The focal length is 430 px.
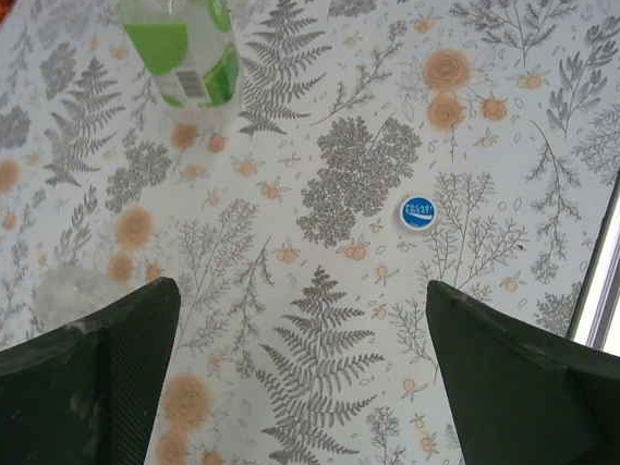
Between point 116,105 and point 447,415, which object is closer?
point 447,415

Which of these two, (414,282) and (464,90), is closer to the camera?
(414,282)

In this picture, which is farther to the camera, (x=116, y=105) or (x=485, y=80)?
(x=116, y=105)

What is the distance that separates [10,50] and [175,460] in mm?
528

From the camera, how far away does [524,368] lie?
0.285 ft

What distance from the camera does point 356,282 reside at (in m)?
0.351

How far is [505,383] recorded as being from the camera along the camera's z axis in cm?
9.6

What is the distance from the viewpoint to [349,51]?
40.5 centimetres

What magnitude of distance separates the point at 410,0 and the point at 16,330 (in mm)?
506

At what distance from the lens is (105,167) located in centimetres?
44.3

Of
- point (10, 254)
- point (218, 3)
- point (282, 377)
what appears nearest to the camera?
point (218, 3)

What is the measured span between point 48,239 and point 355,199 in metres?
0.324

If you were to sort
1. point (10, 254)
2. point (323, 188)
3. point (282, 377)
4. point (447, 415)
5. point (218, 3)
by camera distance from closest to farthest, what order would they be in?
1. point (218, 3)
2. point (447, 415)
3. point (282, 377)
4. point (323, 188)
5. point (10, 254)

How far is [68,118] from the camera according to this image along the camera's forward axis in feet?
1.548

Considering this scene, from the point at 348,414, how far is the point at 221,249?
176 millimetres

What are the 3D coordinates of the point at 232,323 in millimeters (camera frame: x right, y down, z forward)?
(-67, 79, 368)

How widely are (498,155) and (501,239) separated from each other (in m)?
0.070

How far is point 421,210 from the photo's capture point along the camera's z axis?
338 mm

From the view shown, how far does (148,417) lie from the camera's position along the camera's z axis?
11.9 centimetres

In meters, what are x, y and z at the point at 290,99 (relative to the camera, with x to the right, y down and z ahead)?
(-0.019, -0.127, 0.408)

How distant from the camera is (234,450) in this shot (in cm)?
34.2

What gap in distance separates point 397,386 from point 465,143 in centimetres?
20.4

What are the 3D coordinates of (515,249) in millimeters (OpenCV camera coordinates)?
(157, 13, 329)
